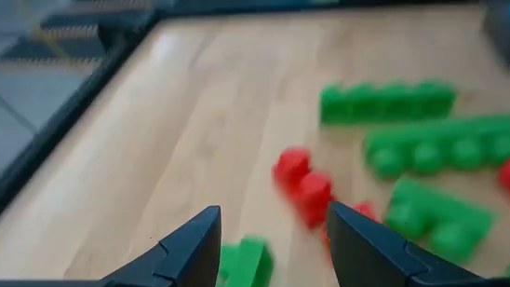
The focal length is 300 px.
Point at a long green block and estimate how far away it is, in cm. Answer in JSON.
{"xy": [463, 143], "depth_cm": 24.8}
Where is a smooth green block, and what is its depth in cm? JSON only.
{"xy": [425, 211], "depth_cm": 21.2}
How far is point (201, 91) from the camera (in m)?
0.398
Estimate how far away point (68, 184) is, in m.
0.328
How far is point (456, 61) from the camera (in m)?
0.354
